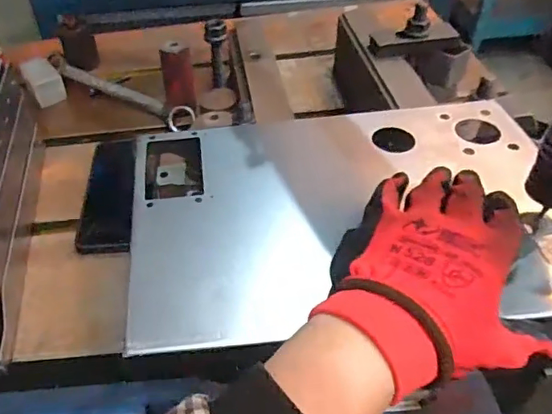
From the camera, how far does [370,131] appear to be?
1.400 feet

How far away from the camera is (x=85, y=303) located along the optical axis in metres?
0.463

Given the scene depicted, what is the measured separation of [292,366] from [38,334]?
0.279 meters

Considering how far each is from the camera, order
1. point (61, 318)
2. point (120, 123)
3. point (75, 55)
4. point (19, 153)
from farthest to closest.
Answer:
point (75, 55)
point (120, 123)
point (19, 153)
point (61, 318)

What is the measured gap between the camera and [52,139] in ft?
2.016

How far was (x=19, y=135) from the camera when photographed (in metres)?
0.492

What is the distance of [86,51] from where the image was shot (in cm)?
71.9

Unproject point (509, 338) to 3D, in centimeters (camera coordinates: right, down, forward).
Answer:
(11.5, 6.5, 28.5)

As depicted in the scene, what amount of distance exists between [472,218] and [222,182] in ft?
0.551

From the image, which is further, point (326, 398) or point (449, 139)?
point (449, 139)

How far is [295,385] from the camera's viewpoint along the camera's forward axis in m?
0.242

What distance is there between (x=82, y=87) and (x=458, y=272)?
600 mm

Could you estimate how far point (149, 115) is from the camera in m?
0.656

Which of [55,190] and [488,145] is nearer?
[488,145]

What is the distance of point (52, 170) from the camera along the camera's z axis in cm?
57.1

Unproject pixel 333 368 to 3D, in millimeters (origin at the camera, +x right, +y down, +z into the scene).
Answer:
(25, 73, 244)

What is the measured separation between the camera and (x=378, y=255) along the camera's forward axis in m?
0.288

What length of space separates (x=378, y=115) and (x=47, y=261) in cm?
34.3

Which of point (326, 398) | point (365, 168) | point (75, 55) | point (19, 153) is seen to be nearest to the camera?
point (326, 398)

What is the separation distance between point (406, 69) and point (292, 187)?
0.906 ft

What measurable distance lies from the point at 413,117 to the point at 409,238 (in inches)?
7.09

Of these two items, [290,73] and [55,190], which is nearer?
[55,190]

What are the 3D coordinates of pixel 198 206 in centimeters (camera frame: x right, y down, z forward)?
(-5.7, -0.1, 36.6)
